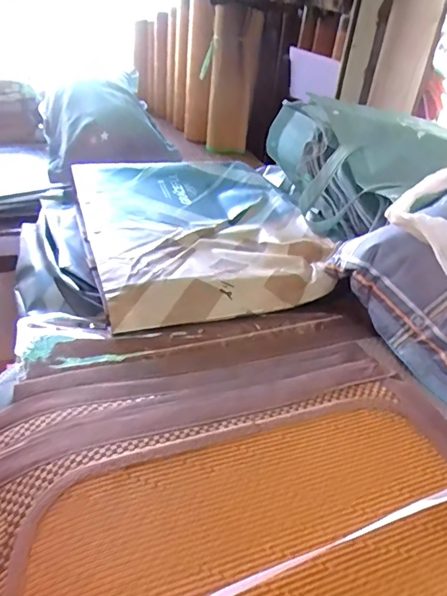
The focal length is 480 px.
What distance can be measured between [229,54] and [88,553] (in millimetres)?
2248

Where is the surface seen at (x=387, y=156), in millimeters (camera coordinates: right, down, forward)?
(292, -251, 844)

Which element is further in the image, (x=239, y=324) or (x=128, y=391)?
(x=239, y=324)

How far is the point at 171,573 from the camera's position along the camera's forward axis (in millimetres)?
345

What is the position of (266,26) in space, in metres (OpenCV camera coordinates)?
(0.215, -1.372, 2.404)

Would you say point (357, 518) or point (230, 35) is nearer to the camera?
point (357, 518)

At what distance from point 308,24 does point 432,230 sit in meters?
2.024

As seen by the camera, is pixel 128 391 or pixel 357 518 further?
pixel 128 391

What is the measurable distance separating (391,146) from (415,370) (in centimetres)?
42.8

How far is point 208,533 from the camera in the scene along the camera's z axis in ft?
1.226

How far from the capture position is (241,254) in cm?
77.6

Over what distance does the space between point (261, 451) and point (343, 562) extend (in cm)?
11.0

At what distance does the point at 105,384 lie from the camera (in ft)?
1.726

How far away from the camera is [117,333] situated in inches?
23.77

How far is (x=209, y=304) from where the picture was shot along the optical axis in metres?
0.652

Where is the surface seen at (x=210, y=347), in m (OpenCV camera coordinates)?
(-0.017, 0.064, 0.615)

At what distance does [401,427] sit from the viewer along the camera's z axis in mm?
479

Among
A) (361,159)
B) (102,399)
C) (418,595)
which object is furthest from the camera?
(361,159)

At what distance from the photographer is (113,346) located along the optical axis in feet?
1.912

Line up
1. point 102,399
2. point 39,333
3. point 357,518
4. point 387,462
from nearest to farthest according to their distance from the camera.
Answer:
1. point 357,518
2. point 387,462
3. point 102,399
4. point 39,333

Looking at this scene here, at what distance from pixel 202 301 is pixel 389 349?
0.266 metres

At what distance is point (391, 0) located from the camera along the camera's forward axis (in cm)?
125.4

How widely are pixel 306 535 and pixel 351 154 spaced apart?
0.664 metres
